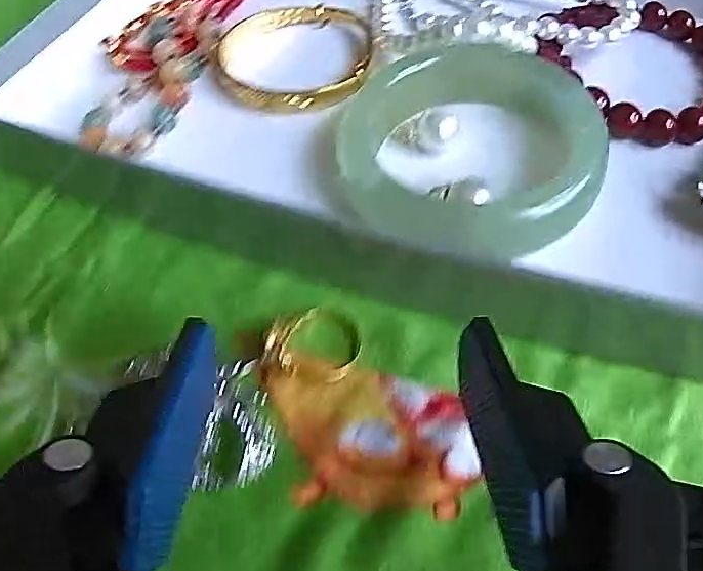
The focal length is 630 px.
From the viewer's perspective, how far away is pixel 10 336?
0.565ft

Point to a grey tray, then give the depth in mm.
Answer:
(230, 228), 169 mm

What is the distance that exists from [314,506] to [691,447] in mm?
88

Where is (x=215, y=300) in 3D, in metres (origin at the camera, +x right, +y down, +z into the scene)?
(-0.037, 0.005, 0.172)

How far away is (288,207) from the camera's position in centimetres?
14.9

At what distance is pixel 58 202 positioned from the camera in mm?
202

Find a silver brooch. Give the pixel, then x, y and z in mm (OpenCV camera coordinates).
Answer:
[235,433], at (-28, 36, 149)

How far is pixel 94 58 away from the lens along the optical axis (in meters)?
0.24

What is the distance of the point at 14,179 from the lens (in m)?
0.21

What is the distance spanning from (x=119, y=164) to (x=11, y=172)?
8.0 cm

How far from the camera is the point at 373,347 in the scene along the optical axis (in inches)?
6.24

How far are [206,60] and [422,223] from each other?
0.12m

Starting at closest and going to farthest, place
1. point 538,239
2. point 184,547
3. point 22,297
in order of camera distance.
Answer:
point 184,547, point 538,239, point 22,297

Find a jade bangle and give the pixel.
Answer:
(470, 161)

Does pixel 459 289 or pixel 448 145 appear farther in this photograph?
pixel 448 145

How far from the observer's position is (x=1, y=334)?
173mm

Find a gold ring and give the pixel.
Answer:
(317, 340)

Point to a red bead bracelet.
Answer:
(670, 79)

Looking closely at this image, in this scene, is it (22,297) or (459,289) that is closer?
(459,289)

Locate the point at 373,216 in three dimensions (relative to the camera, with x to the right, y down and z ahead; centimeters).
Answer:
(0.6, -1.8, 16.3)

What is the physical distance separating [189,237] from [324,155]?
50 millimetres

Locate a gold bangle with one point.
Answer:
[296,64]

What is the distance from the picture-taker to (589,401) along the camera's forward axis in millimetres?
142
